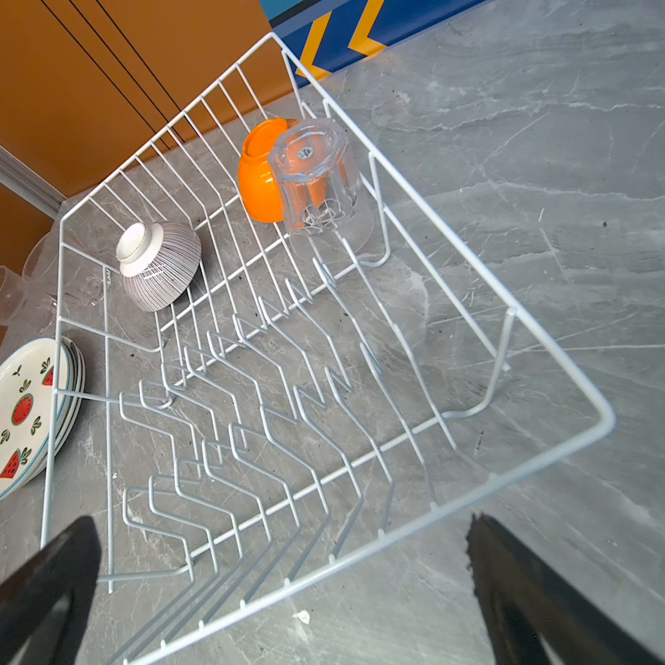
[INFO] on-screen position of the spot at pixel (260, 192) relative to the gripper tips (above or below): above
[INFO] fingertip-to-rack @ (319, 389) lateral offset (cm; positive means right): +3.5
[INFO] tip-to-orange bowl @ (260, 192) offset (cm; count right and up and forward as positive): [-1.9, +2.4, +34.9]
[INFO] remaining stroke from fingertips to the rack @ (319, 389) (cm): 20.5
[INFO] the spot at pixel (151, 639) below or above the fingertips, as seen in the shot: below
